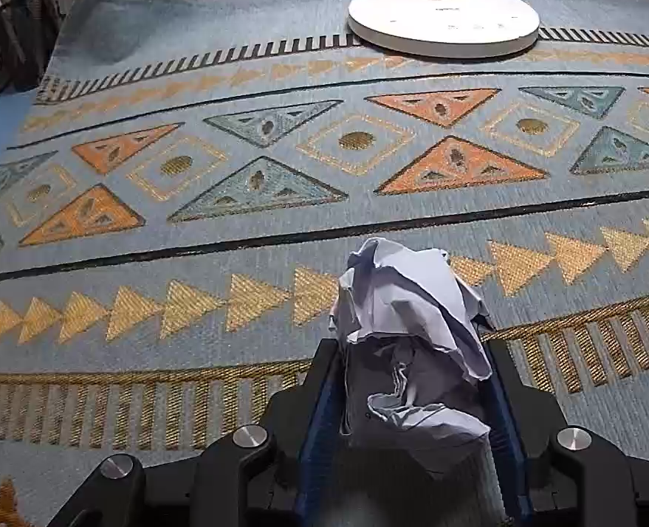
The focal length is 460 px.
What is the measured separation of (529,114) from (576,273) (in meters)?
0.118

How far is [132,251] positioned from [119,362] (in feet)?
0.188

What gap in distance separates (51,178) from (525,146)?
281 mm

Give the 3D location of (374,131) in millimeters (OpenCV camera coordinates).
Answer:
(26, -70, 234)

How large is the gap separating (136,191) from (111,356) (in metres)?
0.098

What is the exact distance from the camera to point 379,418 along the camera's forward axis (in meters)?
0.098

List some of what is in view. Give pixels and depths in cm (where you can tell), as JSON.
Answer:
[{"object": "crumpled white paper ball", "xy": [410, 333], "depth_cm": 10.1}, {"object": "pen holder", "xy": [20, 31]}, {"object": "patterned mat", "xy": [267, 155], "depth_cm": 23.1}]

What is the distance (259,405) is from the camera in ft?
0.476

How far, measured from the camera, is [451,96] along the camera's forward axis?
0.825 feet

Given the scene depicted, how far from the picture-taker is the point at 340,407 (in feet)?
0.350

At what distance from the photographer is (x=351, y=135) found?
0.767 ft

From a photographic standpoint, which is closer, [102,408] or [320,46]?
[102,408]

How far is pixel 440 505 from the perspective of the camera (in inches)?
4.60

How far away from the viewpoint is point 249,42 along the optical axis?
33.3 cm

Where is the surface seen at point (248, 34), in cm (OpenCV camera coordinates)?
(-7.1, -18.9, 34.6)

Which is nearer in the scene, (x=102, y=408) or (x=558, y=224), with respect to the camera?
(x=102, y=408)

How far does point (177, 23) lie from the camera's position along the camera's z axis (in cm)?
36.2

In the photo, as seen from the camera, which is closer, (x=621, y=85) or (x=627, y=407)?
(x=627, y=407)
